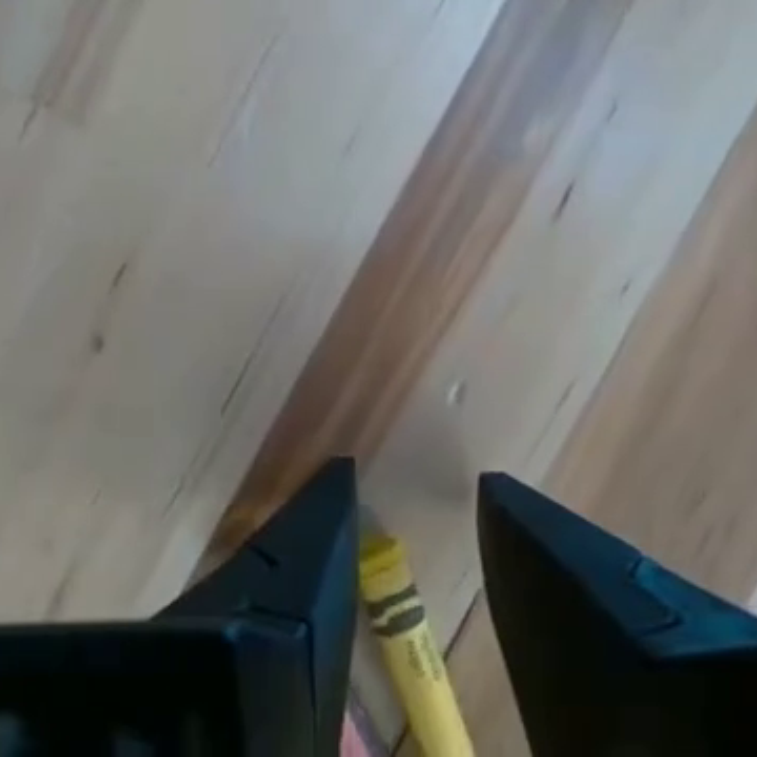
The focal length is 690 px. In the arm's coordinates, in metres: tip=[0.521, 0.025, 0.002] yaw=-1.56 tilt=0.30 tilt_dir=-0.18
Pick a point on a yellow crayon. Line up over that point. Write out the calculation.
Yellow crayon: at (404, 627)
Where the gripper would land: (428, 492)
Offset right in the picture ≈ -0.003 m
Offset up in the picture ≈ -0.022 m
Picture right, in the arm's axes = (cos(yaw), sin(yaw)) = (cos(-1.56), sin(-1.56)) = (0.011, -1.000)
Picture up, in the arm's axes = (-sin(yaw), cos(yaw)) = (1.000, 0.011)
Move = offset right * picture right + offset up * picture up = -0.003 * (0.011, -1.000) + (-0.022) * (1.000, 0.011) = (-0.022, 0.003) m
Goal = tip + move = (0.521, 0.025) + (-0.022, 0.003) = (0.499, 0.028) m
Distance to move = sqrt((-0.022)^2 + 0.003^2) = 0.022 m
Lined up before moving (within 0.02 m)? 0.022 >= 0.02, so no
